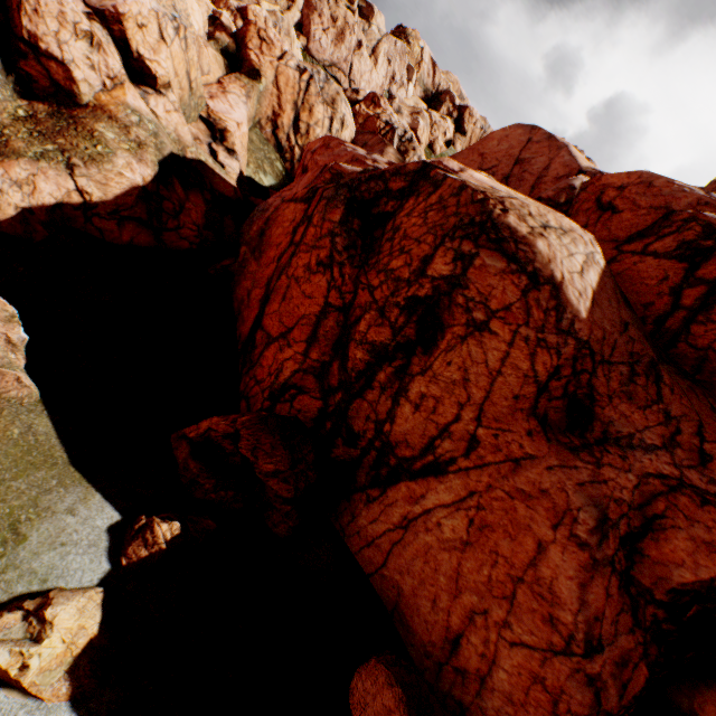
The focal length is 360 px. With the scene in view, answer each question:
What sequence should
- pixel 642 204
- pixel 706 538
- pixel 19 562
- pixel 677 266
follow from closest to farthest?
pixel 19 562
pixel 706 538
pixel 677 266
pixel 642 204

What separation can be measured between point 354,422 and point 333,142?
14.2 meters

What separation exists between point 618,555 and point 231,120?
99.1 ft

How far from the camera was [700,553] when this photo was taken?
974 centimetres

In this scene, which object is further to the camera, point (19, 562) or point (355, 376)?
point (355, 376)

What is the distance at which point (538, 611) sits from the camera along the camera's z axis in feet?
31.7

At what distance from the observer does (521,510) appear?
10406mm

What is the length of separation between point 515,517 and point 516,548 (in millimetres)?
839

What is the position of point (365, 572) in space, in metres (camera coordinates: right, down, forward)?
(0.24, 7.18, 12.00)

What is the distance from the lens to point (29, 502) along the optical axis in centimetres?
854

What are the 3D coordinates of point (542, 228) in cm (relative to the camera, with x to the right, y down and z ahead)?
(588, -413, 1143)

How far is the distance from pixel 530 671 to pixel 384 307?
1072cm

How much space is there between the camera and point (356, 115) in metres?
39.3

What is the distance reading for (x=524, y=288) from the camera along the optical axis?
419 inches

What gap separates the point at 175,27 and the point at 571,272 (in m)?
22.4

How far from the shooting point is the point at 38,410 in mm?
9891

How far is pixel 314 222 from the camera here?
44.3 ft

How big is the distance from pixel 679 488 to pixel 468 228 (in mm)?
9750

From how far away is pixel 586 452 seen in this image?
35.4ft

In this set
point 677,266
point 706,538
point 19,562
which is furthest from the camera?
point 677,266

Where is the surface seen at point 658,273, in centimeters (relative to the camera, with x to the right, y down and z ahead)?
(1271, -357, 1515)

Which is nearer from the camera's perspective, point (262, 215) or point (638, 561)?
point (638, 561)

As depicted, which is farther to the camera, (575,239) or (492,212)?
(575,239)
